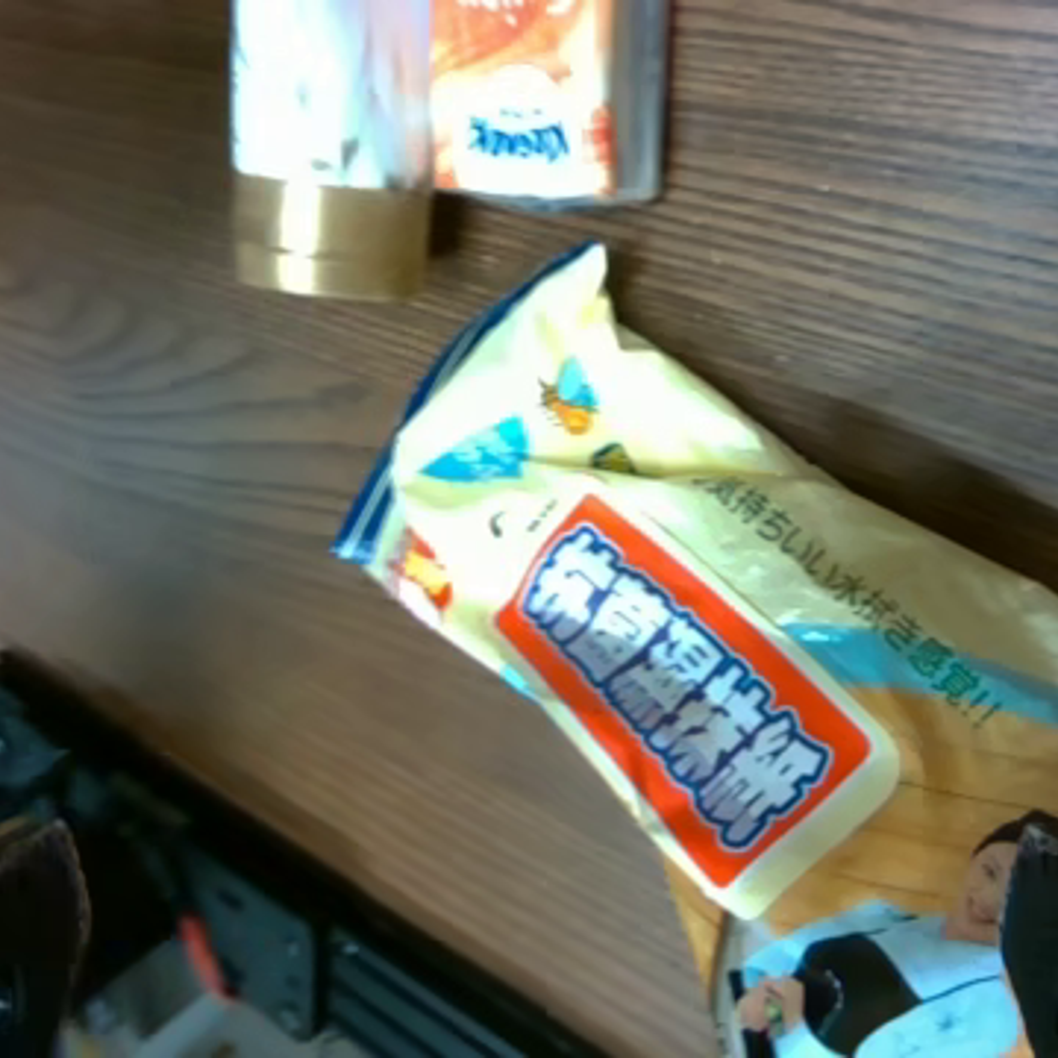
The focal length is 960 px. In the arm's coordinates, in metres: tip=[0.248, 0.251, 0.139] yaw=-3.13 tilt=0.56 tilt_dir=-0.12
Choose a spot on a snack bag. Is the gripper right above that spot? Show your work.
Snack bag: pixel (824, 689)
Where the gripper would land: (869, 514)
Offset right in the image ≈ 0.001 m
Offset up in the image ≈ -0.029 m
Image right, in the arm's axes = (cos(yaw), sin(yaw)) = (cos(-3.13), sin(-3.13)) = (-1.000, -0.012)
Image up, in the arm's axes = (-sin(yaw), cos(yaw)) = (0.012, -1.000)
Move = offset right × image right + offset up × image up = 0.001 × (-1.000, -0.012) + (-0.029) × (0.012, -1.000) = (-0.001, 0.029) m
New position = tip + move = (0.248, 0.251) + (-0.001, 0.029) = (0.247, 0.280) m
Length of the move = √((-0.001)² + 0.029²) = 0.029 m
Lined up (within 0.02 m)? 0.029 ≥ 0.02, so no
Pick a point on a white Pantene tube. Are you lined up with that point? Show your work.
White Pantene tube: pixel (333, 151)
Where the gripper would land: (869, 514)
Offset right in the image ≈ -0.117 m
Offset up in the image ≈ 0.069 m
Image right, in the arm's axes = (cos(yaw), sin(yaw)) = (cos(-3.13), sin(-3.13)) = (-1.000, -0.012)
Image up, in the arm's axes = (-sin(yaw), cos(yaw)) = (0.012, -1.000)
Move = offset right × image right + offset up × image up = -0.117 × (-1.000, -0.012) + 0.069 × (0.012, -1.000) = (0.118, -0.068) m
New position = tip + move = (0.248, 0.251) + (0.118, -0.068) = (0.366, 0.183) m
Length of the move = √(0.118² + (-0.068)²) = 0.136 m
Lined up (within 0.02 m)? 0.136 ≥ 0.02, so no
